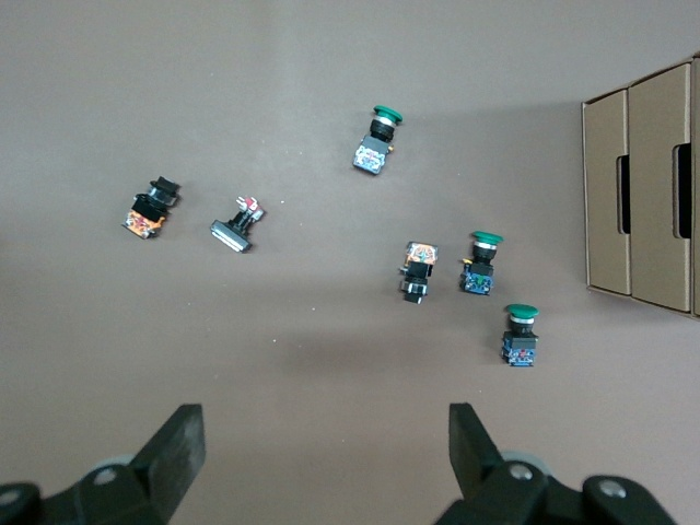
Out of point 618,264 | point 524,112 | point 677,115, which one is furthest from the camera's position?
point 524,112

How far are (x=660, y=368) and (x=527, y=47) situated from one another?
47.7 cm

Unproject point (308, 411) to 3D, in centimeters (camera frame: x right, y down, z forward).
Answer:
(-6.0, 20.3, 58.1)

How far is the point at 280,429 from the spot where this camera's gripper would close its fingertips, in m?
0.460

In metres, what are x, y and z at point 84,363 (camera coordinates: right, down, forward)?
(-0.358, 0.133, 0.560)

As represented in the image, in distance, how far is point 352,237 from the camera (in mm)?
554

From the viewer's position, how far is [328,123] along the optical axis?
535 millimetres

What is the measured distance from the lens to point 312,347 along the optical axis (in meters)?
0.570

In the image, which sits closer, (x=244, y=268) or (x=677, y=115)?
(x=677, y=115)

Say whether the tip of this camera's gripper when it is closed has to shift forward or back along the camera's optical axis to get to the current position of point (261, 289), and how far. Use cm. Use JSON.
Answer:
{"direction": "forward", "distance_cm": 39.3}

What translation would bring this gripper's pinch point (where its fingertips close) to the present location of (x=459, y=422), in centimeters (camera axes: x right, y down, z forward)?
(4.5, -0.9, -3.0)

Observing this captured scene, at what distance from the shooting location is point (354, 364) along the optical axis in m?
0.575

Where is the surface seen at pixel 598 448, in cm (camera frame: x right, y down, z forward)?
(35.5, 26.7, 60.4)

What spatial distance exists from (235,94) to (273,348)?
33.0 centimetres

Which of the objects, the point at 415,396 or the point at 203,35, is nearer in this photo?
the point at 203,35

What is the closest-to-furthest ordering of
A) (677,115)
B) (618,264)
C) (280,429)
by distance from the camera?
(677,115), (618,264), (280,429)

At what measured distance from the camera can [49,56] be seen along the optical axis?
20.17 inches

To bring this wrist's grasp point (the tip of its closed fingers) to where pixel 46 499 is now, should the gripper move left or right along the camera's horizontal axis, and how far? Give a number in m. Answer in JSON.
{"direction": "left", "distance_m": 0.067}

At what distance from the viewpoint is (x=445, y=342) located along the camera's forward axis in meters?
0.576

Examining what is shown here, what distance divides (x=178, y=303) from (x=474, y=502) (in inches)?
20.90

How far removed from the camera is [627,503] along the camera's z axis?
3.57 inches

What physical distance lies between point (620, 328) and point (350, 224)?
40.3 cm

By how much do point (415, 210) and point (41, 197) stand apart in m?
0.477

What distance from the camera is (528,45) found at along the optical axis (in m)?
0.533

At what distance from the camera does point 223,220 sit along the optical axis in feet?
1.786

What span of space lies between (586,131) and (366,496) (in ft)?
1.903

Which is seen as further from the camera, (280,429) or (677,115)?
(280,429)
